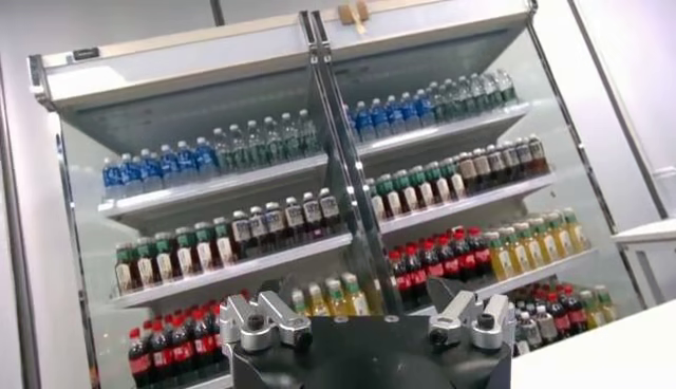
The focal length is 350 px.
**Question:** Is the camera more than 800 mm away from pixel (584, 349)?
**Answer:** no

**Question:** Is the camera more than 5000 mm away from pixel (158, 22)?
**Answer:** no

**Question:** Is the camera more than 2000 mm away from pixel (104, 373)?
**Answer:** no

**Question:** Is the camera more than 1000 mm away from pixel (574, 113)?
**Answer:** yes

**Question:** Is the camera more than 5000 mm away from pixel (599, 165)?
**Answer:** no

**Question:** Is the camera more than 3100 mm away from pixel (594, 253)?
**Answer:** no

